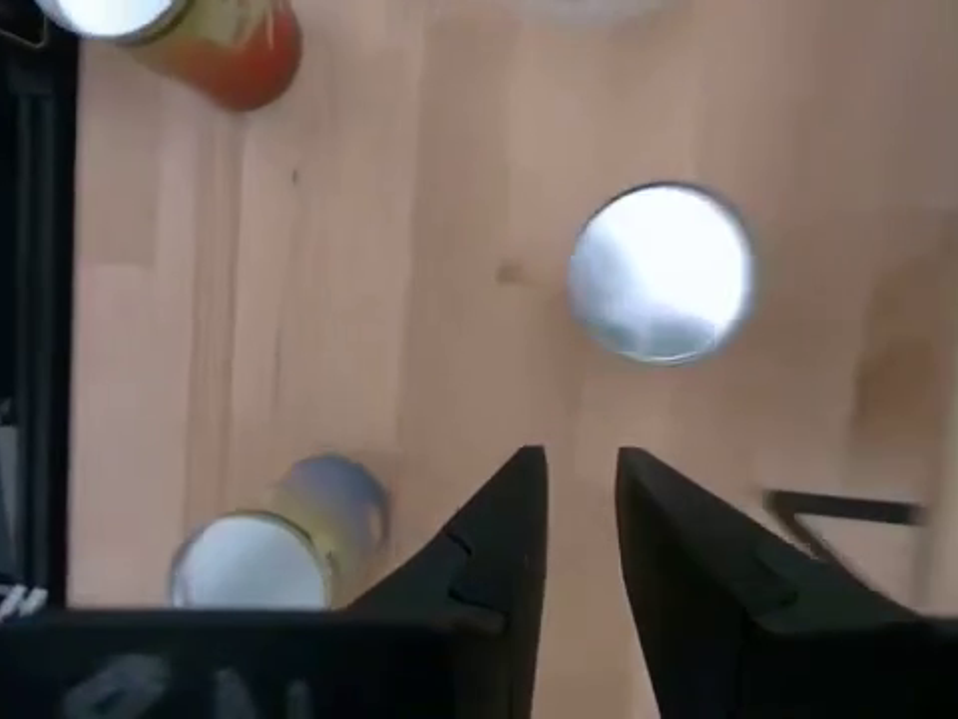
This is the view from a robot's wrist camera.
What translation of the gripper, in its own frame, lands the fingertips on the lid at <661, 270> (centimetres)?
4.1 cm to the right / 0.4 cm up / 13.4 cm forward.

